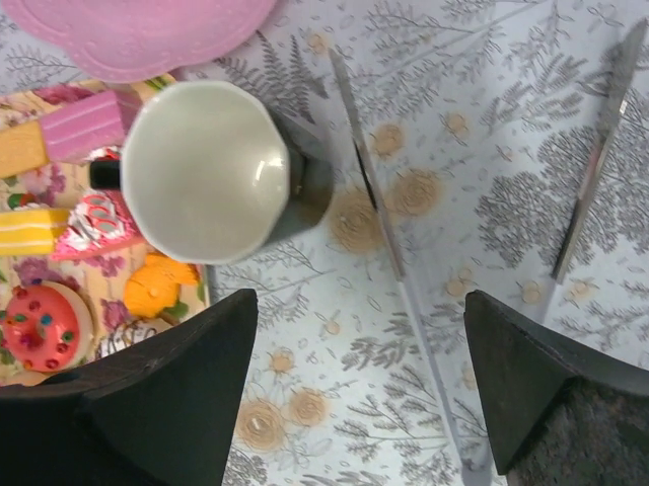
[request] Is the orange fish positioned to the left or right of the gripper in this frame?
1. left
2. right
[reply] 1
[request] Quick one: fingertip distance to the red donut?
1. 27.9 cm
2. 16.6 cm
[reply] 1
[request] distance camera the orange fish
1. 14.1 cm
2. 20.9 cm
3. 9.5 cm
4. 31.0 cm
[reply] 4
